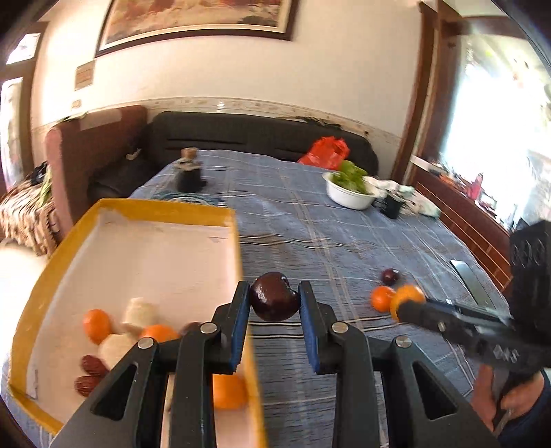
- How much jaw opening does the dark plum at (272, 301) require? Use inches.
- About 1.0 in, judging by the image.
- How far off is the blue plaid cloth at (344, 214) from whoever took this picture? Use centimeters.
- Looks like 46.8 cm.
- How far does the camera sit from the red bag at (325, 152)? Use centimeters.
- It's 115.4 cm away.
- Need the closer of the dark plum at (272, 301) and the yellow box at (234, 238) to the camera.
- I'd say the dark plum.
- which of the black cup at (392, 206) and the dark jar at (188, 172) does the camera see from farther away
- Probably the black cup.
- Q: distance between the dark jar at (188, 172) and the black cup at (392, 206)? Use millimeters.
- About 513 mm.
